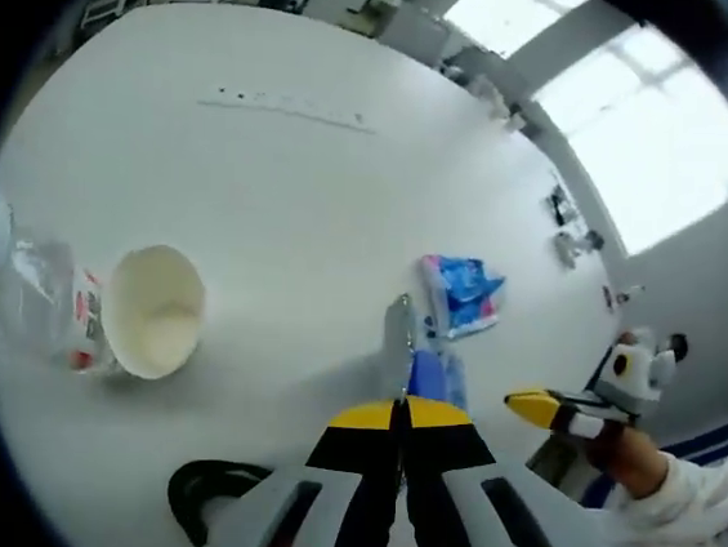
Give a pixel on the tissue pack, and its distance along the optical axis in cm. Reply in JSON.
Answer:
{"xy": [461, 294], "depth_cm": 31.9}

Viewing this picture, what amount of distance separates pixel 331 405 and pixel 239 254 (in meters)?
0.158

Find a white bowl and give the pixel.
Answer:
[152, 312]

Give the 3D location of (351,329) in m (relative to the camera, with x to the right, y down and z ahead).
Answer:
(-0.013, 0.053, 0.258)

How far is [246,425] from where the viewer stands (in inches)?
7.01

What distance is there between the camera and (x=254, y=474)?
0.507 feet

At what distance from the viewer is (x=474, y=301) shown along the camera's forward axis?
1.134 feet

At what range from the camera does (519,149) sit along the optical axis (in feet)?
3.088

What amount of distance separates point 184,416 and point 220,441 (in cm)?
3.4

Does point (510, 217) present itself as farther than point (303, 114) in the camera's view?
Yes

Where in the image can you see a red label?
(86,306)

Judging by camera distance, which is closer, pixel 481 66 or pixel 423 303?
pixel 423 303

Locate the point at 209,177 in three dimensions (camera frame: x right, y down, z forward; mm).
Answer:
(-165, -101, 244)

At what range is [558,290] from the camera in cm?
56.7

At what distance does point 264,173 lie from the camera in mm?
280

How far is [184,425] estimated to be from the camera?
0.501 feet

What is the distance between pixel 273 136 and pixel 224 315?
232 millimetres

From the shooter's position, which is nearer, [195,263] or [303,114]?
[195,263]

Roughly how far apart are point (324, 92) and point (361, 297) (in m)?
0.368

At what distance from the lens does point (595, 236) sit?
1.019 metres
